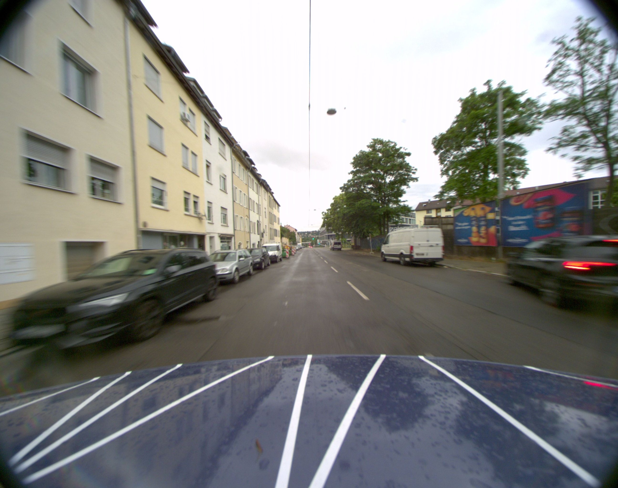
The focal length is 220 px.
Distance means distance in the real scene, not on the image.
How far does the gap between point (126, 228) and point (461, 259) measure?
19.3 meters

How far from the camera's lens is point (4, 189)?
548 centimetres

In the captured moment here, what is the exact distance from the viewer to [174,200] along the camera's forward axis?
12.8m

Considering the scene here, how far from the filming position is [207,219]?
17142mm

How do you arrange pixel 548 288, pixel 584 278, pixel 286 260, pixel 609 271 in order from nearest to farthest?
pixel 609 271 < pixel 584 278 < pixel 548 288 < pixel 286 260

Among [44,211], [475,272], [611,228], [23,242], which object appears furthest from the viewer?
[475,272]

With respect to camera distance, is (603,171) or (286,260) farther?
(286,260)

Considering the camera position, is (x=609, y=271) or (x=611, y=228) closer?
(x=609, y=271)

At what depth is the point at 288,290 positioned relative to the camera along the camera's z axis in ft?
26.8

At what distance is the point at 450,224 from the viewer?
797 inches

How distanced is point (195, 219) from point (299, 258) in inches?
498

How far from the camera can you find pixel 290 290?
812 centimetres

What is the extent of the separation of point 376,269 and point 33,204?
14833 mm

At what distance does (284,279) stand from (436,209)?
8387 cm

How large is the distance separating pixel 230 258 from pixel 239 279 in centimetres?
139

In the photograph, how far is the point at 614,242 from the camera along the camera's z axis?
7434 mm

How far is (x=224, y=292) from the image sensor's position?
27.8ft

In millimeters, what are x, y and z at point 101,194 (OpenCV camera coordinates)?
(-8467, -2109, 8797)

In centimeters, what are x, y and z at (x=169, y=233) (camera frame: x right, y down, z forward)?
(-752, -71, 1162)

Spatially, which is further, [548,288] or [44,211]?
[44,211]

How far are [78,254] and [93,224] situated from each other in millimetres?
1127

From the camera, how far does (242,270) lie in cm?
1030

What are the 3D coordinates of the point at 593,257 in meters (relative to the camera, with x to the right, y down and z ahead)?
(5.09, 0.21, 3.90)
